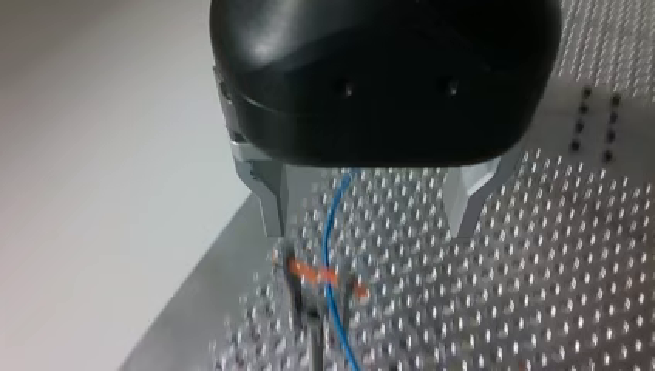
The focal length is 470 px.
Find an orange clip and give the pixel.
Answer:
[312, 272]

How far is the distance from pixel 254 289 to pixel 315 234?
0.070 m

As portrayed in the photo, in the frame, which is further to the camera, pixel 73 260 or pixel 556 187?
pixel 556 187

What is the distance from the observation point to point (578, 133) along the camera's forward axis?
47.5 centimetres

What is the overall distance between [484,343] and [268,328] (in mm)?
156

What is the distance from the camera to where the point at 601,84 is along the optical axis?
0.524m

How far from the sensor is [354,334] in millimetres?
341

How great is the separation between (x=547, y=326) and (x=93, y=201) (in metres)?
0.391

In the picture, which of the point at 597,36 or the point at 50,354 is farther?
the point at 597,36

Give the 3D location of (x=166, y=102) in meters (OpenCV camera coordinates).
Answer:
(-0.178, -0.101, 0.509)

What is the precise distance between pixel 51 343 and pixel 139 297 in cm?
6.5

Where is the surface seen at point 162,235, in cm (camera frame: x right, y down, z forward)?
(-14.3, 3.4, 40.1)

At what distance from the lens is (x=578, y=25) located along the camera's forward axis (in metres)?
0.596

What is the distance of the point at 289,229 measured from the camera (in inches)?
15.70

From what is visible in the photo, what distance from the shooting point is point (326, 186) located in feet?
1.412

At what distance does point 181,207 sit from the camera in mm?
420

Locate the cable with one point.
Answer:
(328,231)

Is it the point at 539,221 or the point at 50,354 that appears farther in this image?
the point at 539,221

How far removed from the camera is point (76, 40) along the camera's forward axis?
0.575 m
